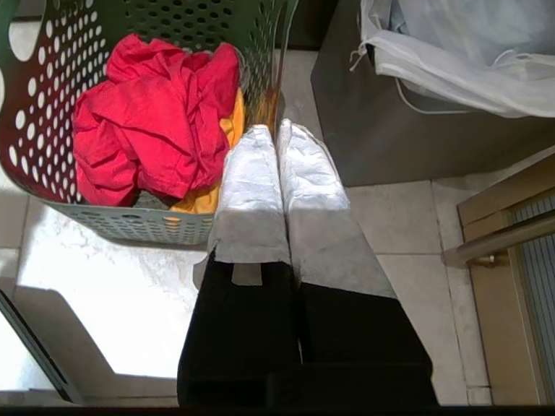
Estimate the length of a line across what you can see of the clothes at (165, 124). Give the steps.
Actual span ≈ 20.2 cm
Edge pixels: (73, 115), (222, 130)
Span in the image = √((222 − 73)² + (130 − 115)²) = 150 px
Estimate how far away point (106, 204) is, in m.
0.64
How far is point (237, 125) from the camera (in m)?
0.65
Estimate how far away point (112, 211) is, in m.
0.43
